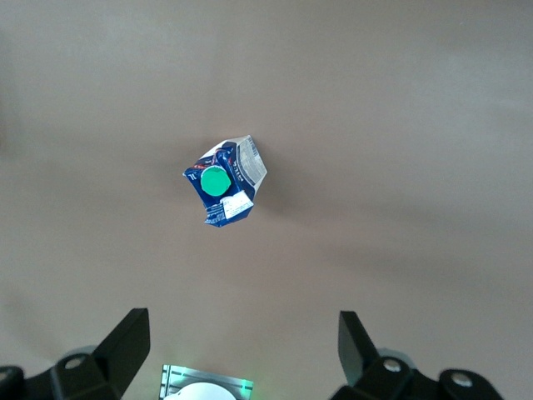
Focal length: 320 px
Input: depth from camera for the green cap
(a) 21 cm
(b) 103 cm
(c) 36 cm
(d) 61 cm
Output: c
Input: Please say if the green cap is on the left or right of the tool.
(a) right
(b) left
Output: b
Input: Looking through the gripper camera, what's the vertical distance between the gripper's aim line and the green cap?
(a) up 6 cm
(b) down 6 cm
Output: a
